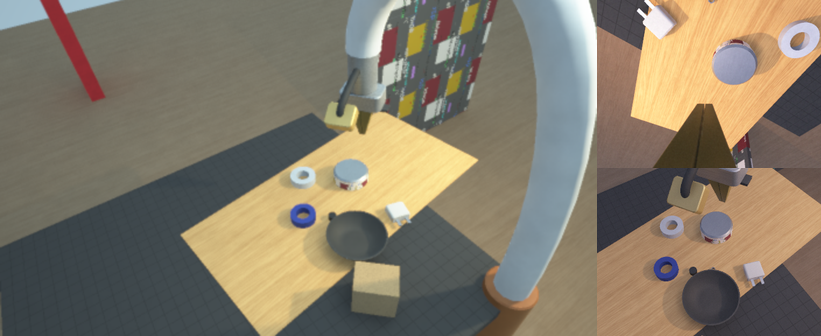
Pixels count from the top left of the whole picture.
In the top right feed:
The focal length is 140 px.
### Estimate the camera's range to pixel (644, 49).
Roughly 29.6 centimeters

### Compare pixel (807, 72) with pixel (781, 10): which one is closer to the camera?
Pixel (781, 10)

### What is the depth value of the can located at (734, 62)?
Roughly 25.4 centimeters

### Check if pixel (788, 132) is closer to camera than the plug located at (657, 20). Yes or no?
No

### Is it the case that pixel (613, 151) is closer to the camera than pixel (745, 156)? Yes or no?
No

